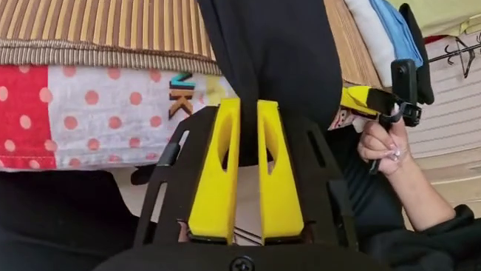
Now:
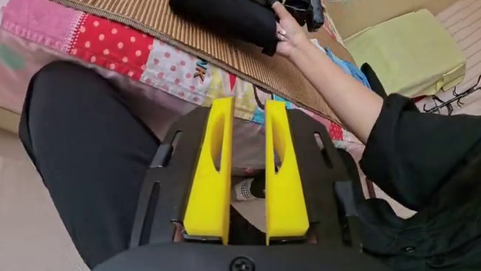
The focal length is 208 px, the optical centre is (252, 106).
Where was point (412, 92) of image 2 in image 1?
[435, 30]
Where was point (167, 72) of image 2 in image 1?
[101, 130]
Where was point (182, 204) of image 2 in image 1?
on the gripper
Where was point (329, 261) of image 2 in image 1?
on the gripper
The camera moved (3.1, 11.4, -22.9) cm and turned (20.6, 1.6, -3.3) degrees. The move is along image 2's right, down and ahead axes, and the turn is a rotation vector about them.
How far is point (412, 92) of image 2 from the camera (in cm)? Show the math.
Same point in image 1: (435, 30)
Lens distortion: too large to triangulate
Estimated depth ≈ 217.4 cm
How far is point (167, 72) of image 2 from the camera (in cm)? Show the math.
Same point in image 1: (101, 130)
Lens distortion: too large to triangulate
Estimated depth ≈ 34.3 cm
